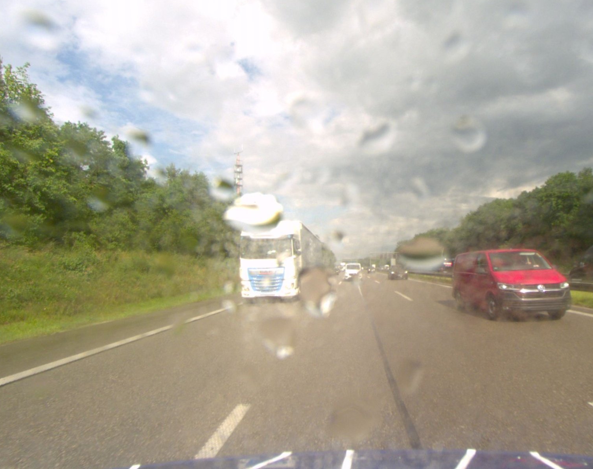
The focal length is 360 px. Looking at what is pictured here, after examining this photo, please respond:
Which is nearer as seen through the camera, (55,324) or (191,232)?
(55,324)

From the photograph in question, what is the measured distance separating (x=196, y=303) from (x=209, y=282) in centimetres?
993

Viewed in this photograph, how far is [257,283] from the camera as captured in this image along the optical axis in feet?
53.7

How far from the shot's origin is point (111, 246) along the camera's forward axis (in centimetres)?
2449

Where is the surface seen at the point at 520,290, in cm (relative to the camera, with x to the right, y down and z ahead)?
(626, 155, 903)

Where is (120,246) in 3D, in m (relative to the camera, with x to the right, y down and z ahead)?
(-12.40, 1.09, 28.36)

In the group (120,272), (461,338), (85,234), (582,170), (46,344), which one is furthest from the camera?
(582,170)

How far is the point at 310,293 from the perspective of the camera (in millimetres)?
22811

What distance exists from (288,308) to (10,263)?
10.8 meters

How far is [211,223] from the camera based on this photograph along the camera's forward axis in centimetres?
3926

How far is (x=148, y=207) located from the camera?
1599 inches

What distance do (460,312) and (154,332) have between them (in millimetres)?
9641

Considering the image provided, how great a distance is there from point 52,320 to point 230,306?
6.37m

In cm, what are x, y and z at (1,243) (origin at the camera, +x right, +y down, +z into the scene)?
(-1346, 60, 1918)

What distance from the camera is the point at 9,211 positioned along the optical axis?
2003 centimetres

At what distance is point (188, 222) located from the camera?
40.0m

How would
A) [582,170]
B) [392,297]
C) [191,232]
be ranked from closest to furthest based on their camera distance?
[392,297] < [191,232] < [582,170]

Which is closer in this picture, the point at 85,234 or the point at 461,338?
the point at 461,338

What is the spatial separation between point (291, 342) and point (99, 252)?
21.7 metres

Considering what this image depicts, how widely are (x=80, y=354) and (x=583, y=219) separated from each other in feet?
222

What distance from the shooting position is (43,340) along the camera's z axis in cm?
1067

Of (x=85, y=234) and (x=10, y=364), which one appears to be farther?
(x=85, y=234)

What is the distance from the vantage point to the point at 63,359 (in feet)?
25.9
